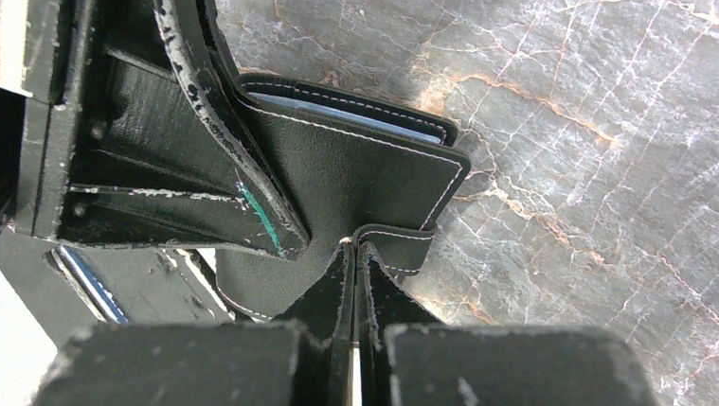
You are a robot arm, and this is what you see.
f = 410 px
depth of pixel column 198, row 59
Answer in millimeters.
Looks like 95 millimetres.

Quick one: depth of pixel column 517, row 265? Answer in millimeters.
Approximately 165 millimetres.

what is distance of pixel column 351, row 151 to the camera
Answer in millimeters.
Roughly 131 millimetres.

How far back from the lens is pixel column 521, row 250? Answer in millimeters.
Pixel column 521, row 250 sits about 164 millimetres away.

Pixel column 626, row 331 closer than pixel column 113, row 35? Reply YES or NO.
NO

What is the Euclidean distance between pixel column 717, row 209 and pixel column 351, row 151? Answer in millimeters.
It's about 130 millimetres.

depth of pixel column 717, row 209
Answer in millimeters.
142 millimetres.

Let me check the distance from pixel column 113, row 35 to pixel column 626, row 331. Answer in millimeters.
The distance is about 191 millimetres.

